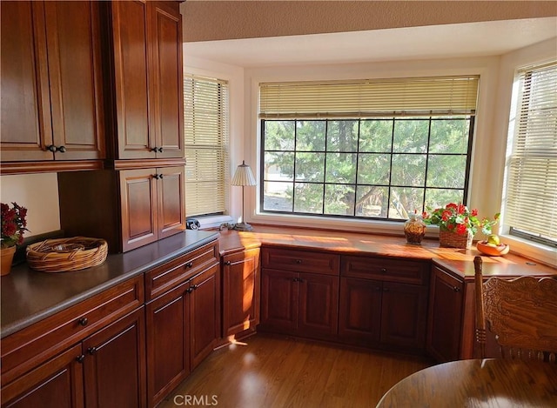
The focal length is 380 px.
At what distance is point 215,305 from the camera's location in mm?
2666

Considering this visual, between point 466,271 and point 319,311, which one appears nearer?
point 466,271

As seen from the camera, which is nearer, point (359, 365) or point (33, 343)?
point (33, 343)

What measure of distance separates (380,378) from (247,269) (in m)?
1.21

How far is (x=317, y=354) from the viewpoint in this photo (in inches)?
112

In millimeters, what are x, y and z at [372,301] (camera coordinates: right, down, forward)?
(693, 722, 2789)

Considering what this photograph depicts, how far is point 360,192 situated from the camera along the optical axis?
342 centimetres

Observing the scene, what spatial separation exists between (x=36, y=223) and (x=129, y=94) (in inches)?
33.4

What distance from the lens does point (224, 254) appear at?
8.89ft

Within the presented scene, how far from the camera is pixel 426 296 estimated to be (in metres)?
2.68

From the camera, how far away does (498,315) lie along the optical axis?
161cm

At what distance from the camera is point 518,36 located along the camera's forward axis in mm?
2420

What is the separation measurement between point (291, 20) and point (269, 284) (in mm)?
1920

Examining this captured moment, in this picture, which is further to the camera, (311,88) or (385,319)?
(311,88)

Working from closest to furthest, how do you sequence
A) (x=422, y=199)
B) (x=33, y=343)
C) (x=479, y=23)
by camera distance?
(x=33, y=343) < (x=479, y=23) < (x=422, y=199)

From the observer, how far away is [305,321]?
9.74 ft

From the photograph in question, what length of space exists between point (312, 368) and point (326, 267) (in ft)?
2.36

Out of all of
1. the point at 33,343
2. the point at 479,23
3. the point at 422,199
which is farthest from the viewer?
the point at 422,199

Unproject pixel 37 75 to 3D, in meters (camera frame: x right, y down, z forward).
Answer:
(-1.01, -0.54, 1.58)

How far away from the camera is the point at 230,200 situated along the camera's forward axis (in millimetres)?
3533

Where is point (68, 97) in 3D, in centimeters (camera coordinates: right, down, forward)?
(-96, -49, 173)

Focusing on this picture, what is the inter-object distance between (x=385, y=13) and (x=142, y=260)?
1991 mm

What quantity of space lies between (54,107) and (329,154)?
2.31 metres
